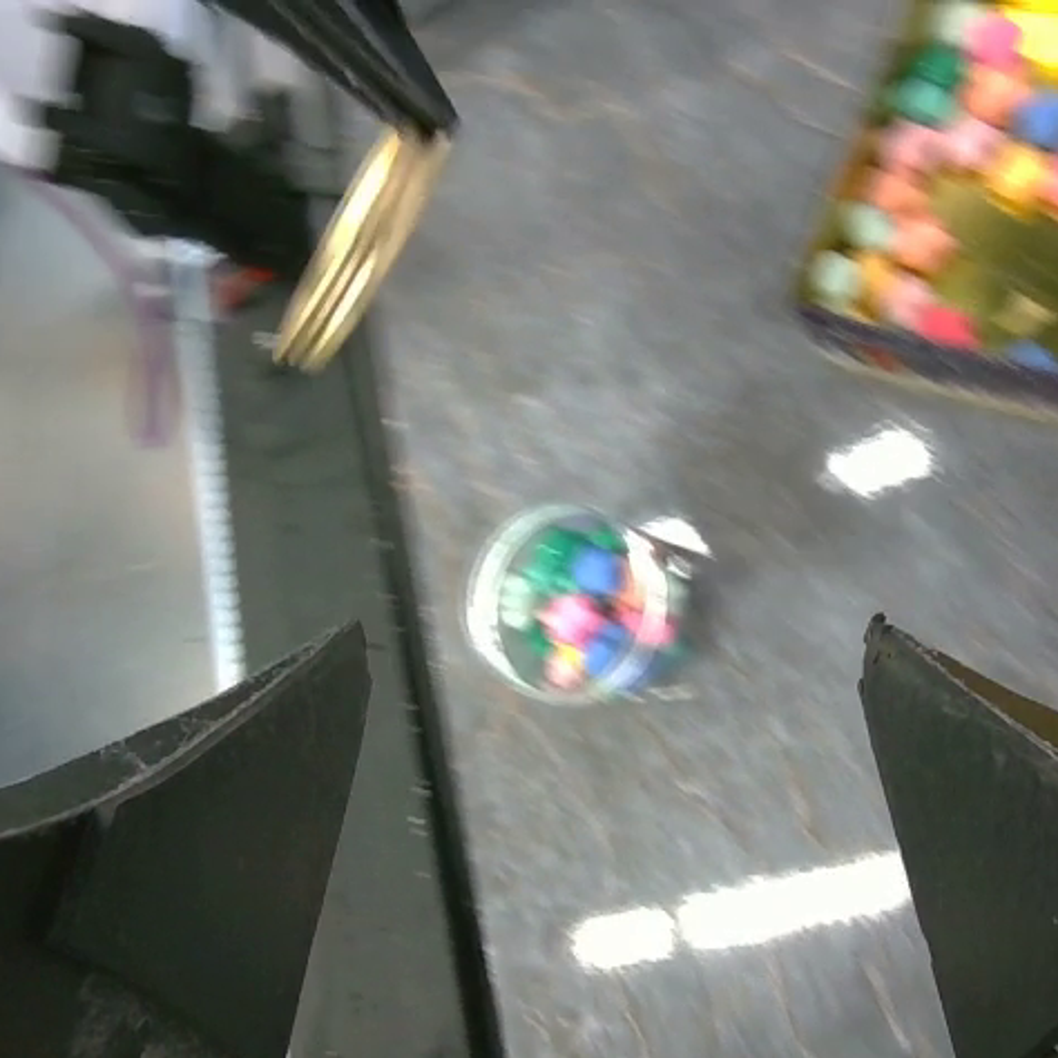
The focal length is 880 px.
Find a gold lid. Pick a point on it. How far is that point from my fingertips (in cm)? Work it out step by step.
Where the fingertips would meet: at (614, 659), depth: about 14.9 cm
Gold lid: at (385, 202), depth: about 21.8 cm
Forward = object depth - fingertip depth = 21.8 - 14.9 = 6.9 cm
Right of the fingertips: about -5.9 cm
Down from the fingertips: about -10.5 cm
Straight-line distance = sqrt(forward^2 + right^2 + down^2) = sqrt(6.9^2 + (-5.9)^2 + (-10.5)^2) = 13.9 cm
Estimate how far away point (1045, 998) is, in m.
0.086
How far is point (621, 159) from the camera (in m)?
0.453
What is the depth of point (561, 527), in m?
0.388
